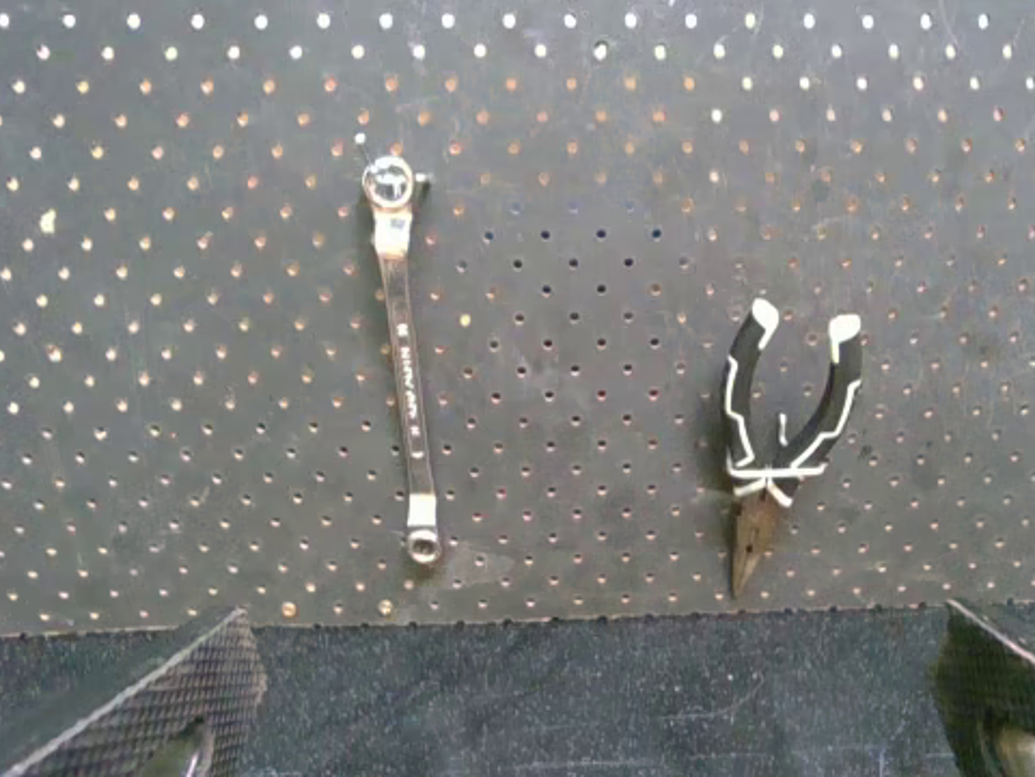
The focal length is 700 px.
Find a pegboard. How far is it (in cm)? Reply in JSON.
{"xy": [874, 160], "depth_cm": 31.7}
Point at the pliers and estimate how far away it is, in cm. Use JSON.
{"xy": [768, 484], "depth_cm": 32.5}
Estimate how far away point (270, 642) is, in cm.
37.4
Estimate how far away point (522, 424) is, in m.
0.351
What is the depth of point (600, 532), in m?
0.370
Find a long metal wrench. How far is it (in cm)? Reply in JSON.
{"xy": [393, 186], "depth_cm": 30.6}
